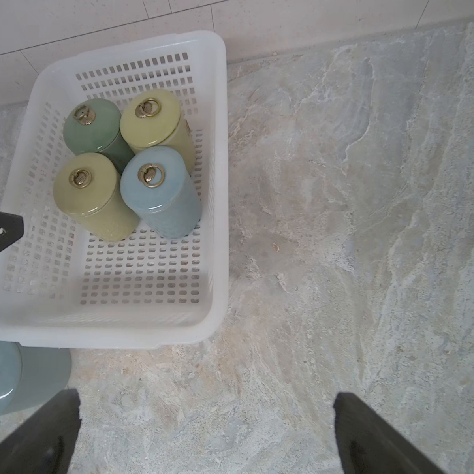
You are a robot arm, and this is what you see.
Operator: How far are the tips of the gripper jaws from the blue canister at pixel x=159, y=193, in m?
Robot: Approximately 0.23 m.
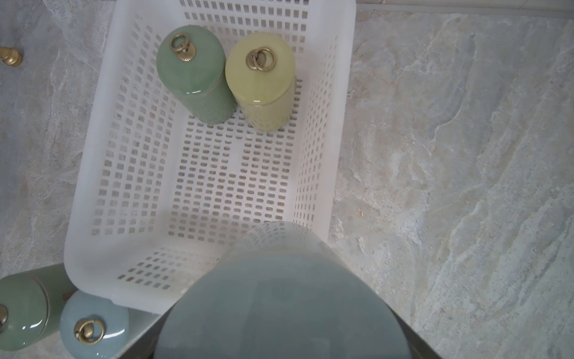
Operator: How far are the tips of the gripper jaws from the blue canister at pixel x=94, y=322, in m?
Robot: Approximately 0.24 m.
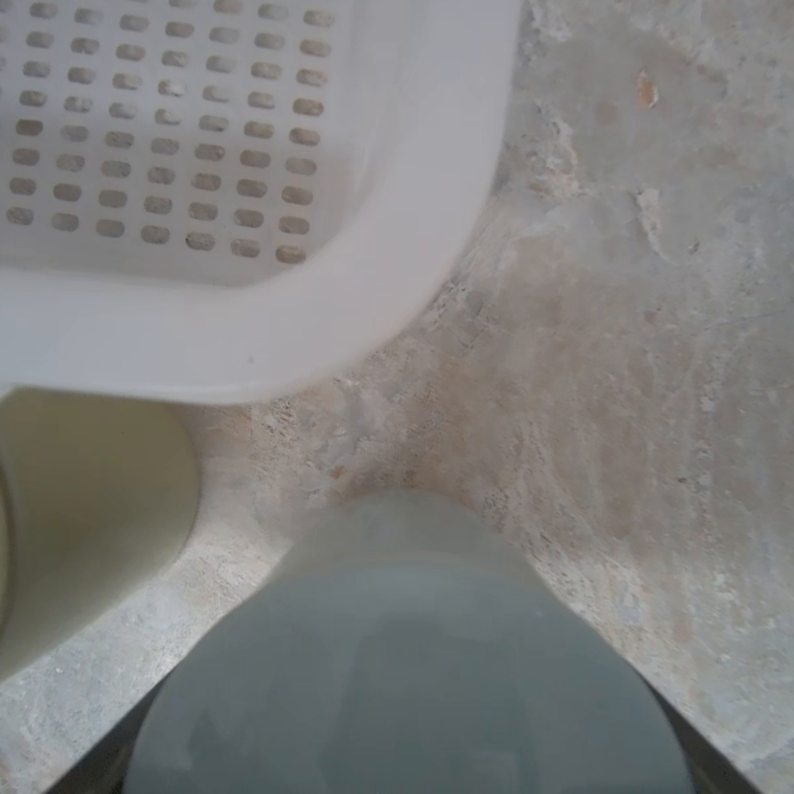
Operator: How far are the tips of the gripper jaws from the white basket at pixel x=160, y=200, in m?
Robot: Approximately 0.16 m.
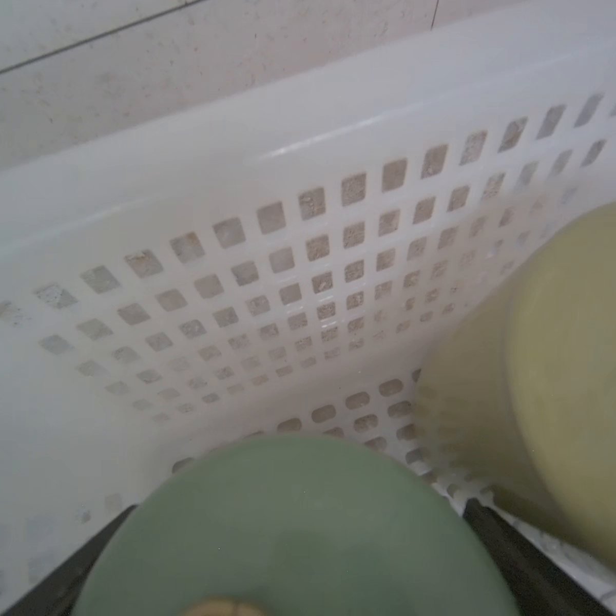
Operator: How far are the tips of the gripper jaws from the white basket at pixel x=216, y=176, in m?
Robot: Approximately 0.08 m.
